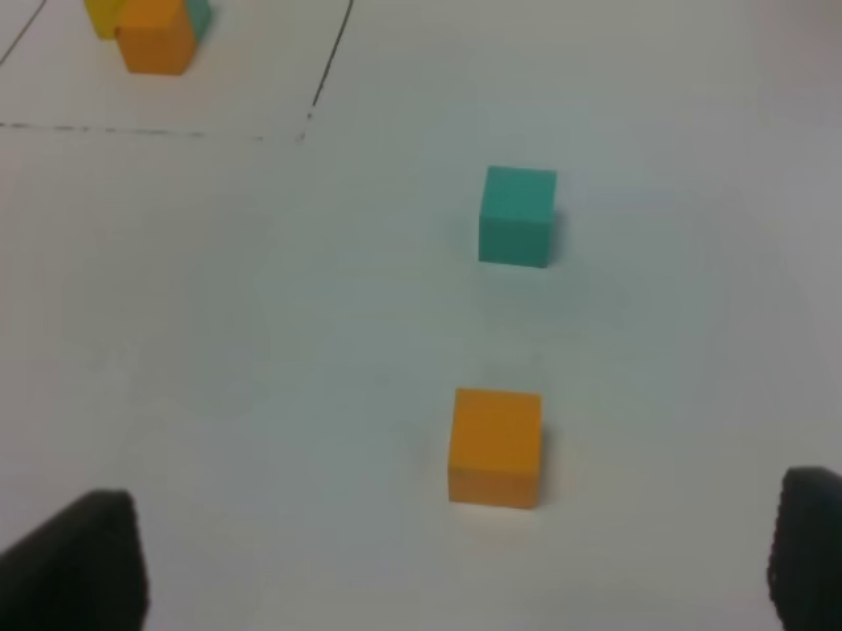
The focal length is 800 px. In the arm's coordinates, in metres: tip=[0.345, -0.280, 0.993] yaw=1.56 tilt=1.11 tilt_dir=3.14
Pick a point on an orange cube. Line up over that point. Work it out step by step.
Orange cube: at (496, 446)
Spot straight below the gripper: below the image
Gap right in the image ≈ 0.035 m
Gap up in the image ≈ 0.131 m
Image right, in the arm's axes = (cos(yaw), sin(yaw)) = (cos(1.56), sin(1.56)) = (0.011, 1.000)
Image up, in the arm's axes = (-sin(yaw), cos(yaw)) = (-1.000, 0.011)
Move = gap right × image right + gap up × image up = 0.035 × (0.011, 1.000) + 0.131 × (-1.000, 0.011) = (-0.131, 0.036) m
Target = tip + move = (0.345, -0.280) + (-0.131, 0.036) = (0.214, -0.244) m
Length of the move = √((-0.131)² + 0.036²) = 0.136 m
Lined up before moving (within 0.02 m)? 0.136 ≥ 0.02, so no
